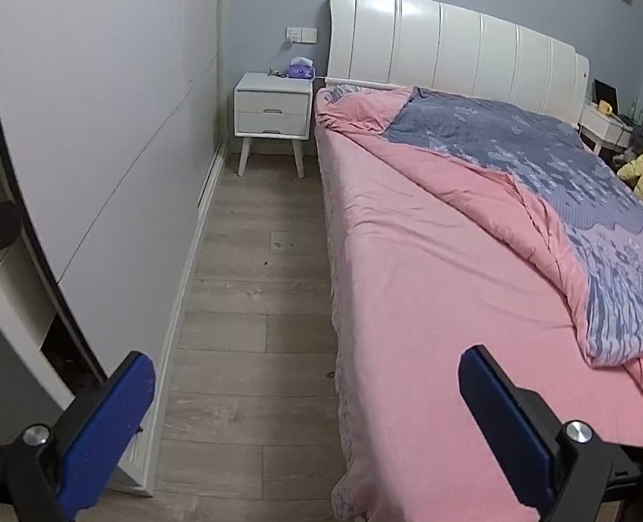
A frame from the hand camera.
- please estimate depth for the floor at (241, 338)
Report lengths in metres. No need to be exact.
= 1.2
- Along the viewing direction, how far away is the spot at pixel (500, 331) in metres? No need to be exact.
= 0.7
- How much is the distance from the spot at pixel (426, 55) to the floor at (241, 338) in metres? No need to be exact.
= 1.7
- What depth would a depth sensor at the camera report for the spot at pixel (223, 311) in metres? No need to be exact.
= 1.3
- The spot at pixel (518, 179) and the spot at pixel (265, 29): which of them is farther from the lens?
= spot at pixel (265, 29)
